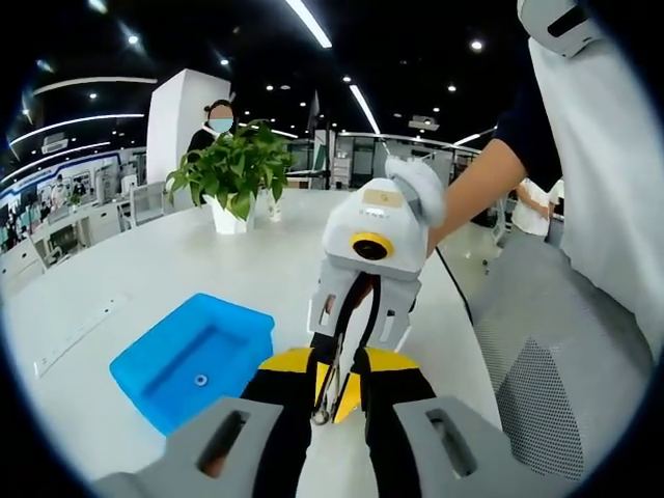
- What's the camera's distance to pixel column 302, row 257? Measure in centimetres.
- about 49.0 cm
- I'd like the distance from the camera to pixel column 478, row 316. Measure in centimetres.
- about 29.0 cm
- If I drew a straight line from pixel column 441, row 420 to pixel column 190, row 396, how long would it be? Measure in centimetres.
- about 22.7 cm
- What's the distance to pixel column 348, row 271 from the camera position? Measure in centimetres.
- about 18.1 cm
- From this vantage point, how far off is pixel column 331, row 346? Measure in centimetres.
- about 15.6 cm
